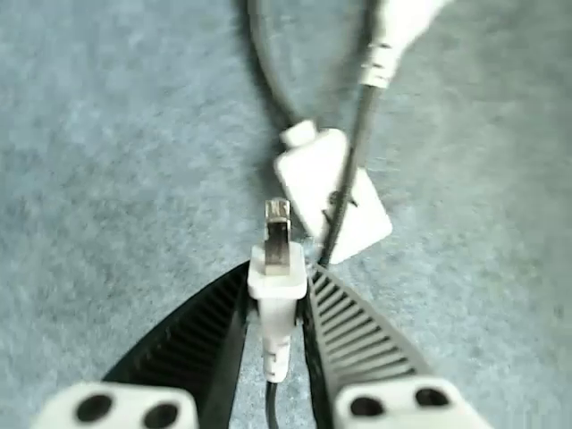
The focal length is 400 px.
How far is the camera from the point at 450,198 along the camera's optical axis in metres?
0.182

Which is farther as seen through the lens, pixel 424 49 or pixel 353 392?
pixel 424 49

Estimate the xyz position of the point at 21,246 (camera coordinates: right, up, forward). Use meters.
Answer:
(-0.116, -0.013, 0.177)

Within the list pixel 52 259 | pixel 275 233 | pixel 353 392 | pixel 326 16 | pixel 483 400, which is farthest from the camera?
pixel 483 400

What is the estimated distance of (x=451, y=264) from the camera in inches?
7.60

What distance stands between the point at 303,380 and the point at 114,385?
148mm

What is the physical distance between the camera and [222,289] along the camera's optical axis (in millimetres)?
112

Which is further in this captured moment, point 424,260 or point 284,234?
point 424,260

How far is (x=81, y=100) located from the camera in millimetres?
159

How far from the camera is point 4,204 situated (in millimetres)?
171

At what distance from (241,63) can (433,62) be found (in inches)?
3.03

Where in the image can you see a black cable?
(349,171)

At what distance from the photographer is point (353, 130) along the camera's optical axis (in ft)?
0.557

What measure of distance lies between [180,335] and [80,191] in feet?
0.347

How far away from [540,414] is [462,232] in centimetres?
12.5

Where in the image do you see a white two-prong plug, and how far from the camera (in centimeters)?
[275, 273], 11.1 centimeters

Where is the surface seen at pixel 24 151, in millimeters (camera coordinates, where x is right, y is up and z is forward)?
(-106, 26, 164)

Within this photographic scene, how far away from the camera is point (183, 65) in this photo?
0.516 ft

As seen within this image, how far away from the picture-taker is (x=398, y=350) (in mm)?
89

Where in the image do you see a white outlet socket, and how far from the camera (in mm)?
(332, 191), 157 mm
